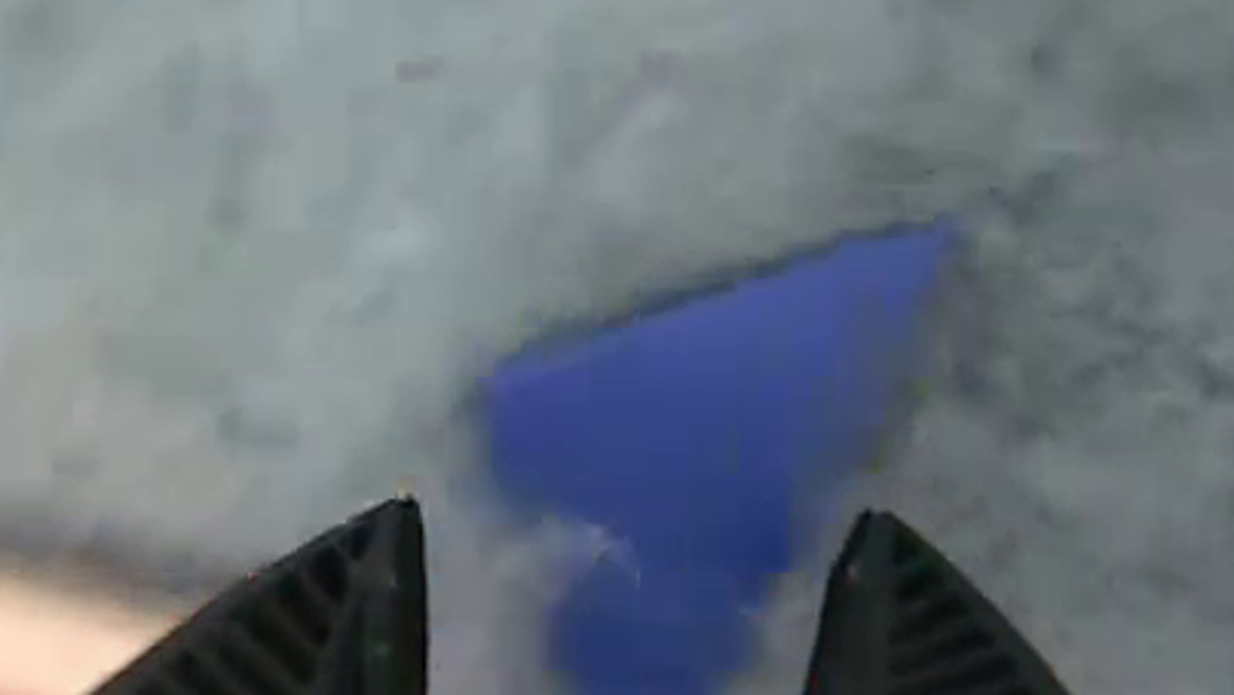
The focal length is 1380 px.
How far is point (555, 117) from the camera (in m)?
0.14
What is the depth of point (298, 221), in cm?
14.1
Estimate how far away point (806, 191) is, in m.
0.14
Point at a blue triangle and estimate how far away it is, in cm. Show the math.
Pixel: (724, 402)
Opposite edges: (492, 375), (805, 550)
Apparent size = sqrt((805 - 492)**2 + (550 - 375)**2) = 359 px
True size ~ 3.6 cm
Depth = focal length * true size / apparent size = 1380 * 3.6 / 359 = 13.8 cm
